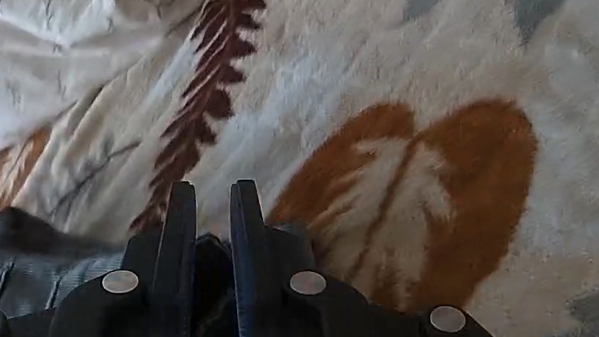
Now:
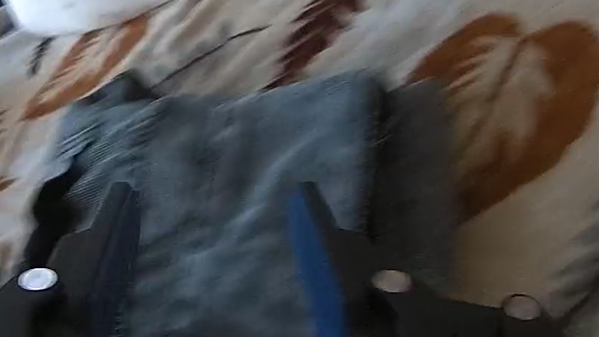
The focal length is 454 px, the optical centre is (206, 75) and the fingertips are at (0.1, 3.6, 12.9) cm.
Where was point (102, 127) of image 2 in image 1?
out of view
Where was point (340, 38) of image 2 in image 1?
[204, 157]
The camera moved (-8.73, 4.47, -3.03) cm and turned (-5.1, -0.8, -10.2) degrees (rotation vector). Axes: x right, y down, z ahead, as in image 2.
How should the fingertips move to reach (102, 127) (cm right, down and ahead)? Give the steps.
Match in image 1: out of view, so can't triangulate
Depth by eye ≈ 25.4 cm
Right of the camera ≈ -6.0 cm
Down from the camera ≈ 3.0 cm
Offset = (right, down, depth) − fingertips = (-6.0, 3.0, 25.4) − (0.1, 3.6, 12.9) = (-6.1, -0.6, 12.5) cm
Would closing now pinch that exact spot? no
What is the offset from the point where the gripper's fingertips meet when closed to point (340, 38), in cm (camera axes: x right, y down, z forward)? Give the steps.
Match in image 1: (204, 157)
Lens distortion: small
With the camera's turn undone = (204, 157) rotated by (5.1, 0.8, 10.2) degrees = (200, 115)
Disparity in x = 200 − 340 = -140 px
Pixels from centre = 200 − 206 = -6 px
Depth = (focal length × move right − pixels from centre × move ahead) ÷ disparity = (454 × (-8.73) − (-6) × (-3.03)) ÷ (-140) = (-3963.42 − 18.18) ÷ (-140) = -3981.6 ÷ (-140) = 28.4 cm
Right of the camera ≈ 8.6 cm
Down from the camera ≈ -2.4 cm
Offset = (right, down, depth) − fingertips = (8.6, -2.4, 28.4) − (0.1, 3.6, 12.9) = (8.5, -6.0, 15.5) cm
Would closing now pinch that exact spot? no
